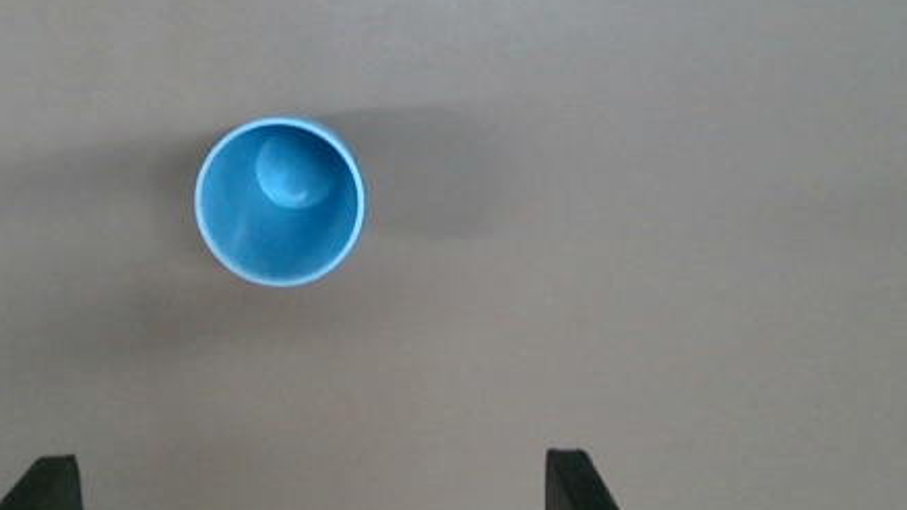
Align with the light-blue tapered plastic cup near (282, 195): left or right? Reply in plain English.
Measured against the claw, the light-blue tapered plastic cup near (282, 195) lies left.
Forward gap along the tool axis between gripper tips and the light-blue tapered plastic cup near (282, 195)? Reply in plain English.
Ignoring sideways offset, the light-blue tapered plastic cup near (282, 195) is ahead of the fingertips along the gripper's pointing direction by 30.6 cm.
